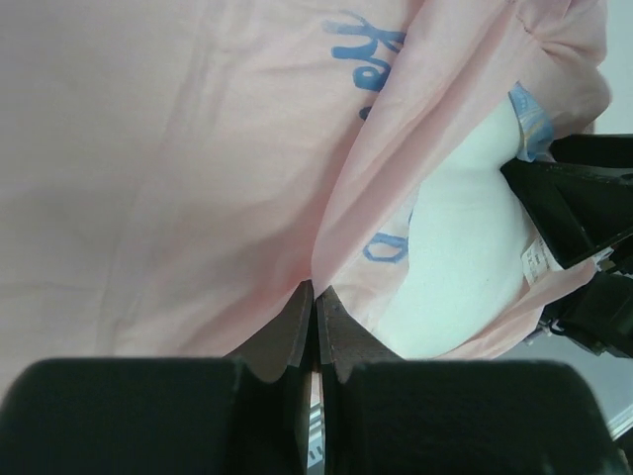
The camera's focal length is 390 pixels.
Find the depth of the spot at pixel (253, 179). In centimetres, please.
That's 15.7 cm.
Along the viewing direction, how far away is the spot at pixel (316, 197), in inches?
It's about 6.9 in away.
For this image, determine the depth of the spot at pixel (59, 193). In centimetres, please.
Roughly 11.9 cm from the viewpoint.
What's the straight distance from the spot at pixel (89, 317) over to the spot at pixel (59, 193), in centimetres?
The distance is about 4.4 cm.
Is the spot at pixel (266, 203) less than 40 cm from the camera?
Yes
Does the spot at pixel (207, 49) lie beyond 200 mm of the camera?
No
